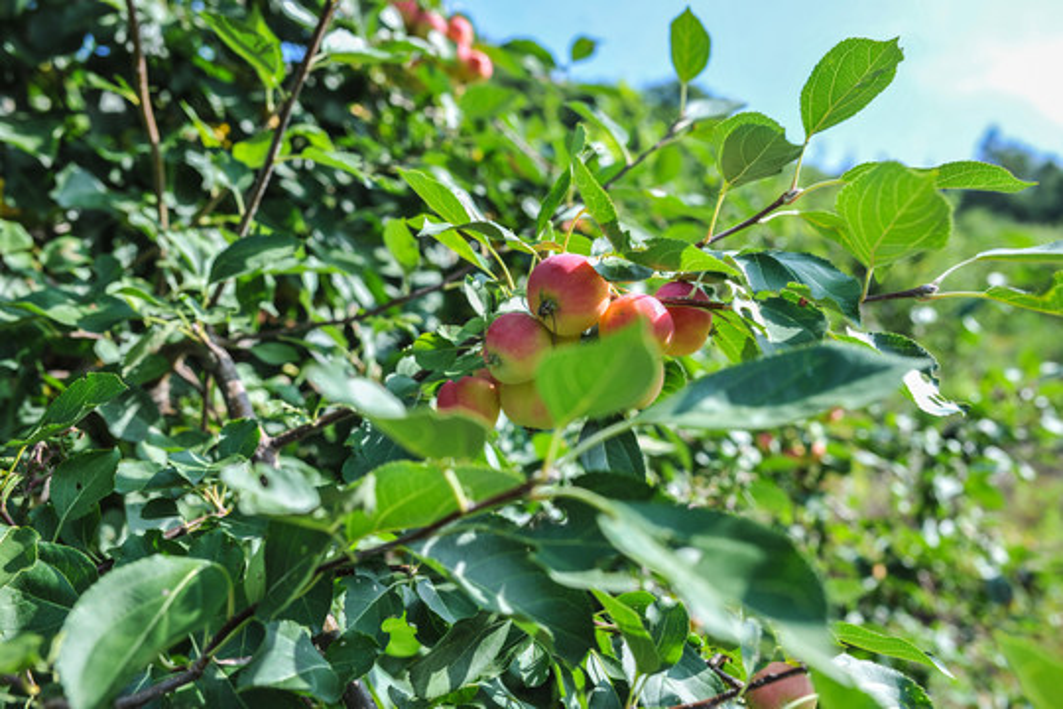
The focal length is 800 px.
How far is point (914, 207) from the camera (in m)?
0.30
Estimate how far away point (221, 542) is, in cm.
30.1
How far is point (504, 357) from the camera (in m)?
0.33
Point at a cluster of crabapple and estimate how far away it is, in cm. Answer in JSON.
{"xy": [565, 325], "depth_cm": 33.4}
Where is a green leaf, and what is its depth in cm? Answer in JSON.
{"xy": [784, 388], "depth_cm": 23.5}
